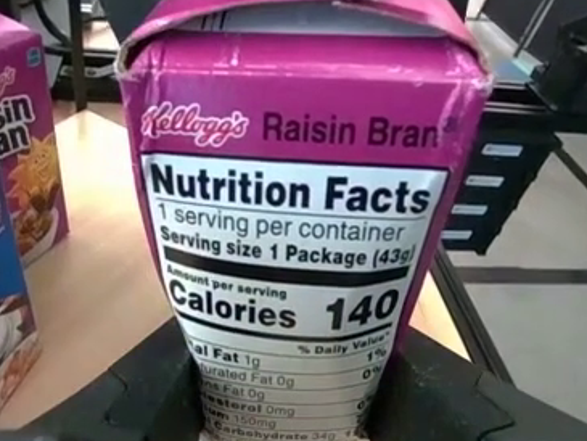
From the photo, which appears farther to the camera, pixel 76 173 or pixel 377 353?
pixel 76 173

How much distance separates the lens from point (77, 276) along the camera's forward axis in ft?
0.92

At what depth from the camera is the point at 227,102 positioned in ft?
0.20

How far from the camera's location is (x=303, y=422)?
0.279 feet

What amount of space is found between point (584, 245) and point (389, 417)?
2093 mm

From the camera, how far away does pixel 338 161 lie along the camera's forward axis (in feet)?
0.21

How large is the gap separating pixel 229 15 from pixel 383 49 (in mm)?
19

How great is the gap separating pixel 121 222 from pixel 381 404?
26.0 centimetres

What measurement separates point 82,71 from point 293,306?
1.229 feet

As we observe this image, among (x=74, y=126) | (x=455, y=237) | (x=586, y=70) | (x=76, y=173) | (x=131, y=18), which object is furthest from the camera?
(x=455, y=237)

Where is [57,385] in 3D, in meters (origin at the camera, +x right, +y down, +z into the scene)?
(-0.111, 0.077, 0.230)

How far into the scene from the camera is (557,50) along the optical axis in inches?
23.57

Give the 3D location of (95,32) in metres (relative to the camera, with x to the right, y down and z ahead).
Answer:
(-0.216, -0.204, 0.554)

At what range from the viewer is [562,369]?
1474 mm

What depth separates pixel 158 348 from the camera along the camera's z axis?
0.08 m

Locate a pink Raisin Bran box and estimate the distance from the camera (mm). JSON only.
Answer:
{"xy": [291, 189], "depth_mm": 65}

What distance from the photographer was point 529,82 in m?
0.64

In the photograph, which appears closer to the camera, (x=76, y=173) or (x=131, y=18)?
(x=131, y=18)
